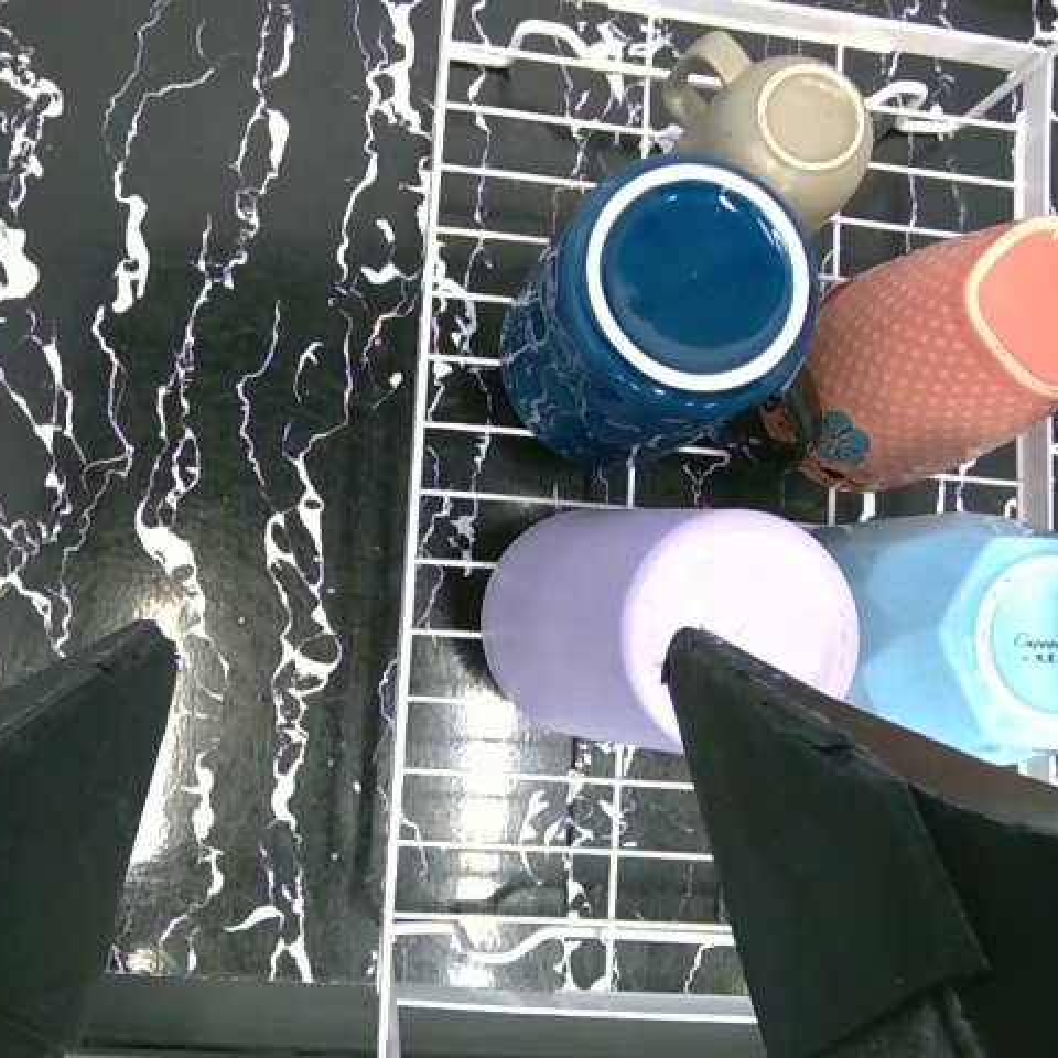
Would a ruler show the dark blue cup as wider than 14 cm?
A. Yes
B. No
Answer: B
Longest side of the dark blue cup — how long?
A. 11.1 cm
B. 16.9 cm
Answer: A
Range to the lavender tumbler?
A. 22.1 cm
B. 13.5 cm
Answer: A
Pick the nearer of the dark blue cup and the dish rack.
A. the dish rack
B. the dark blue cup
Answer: B
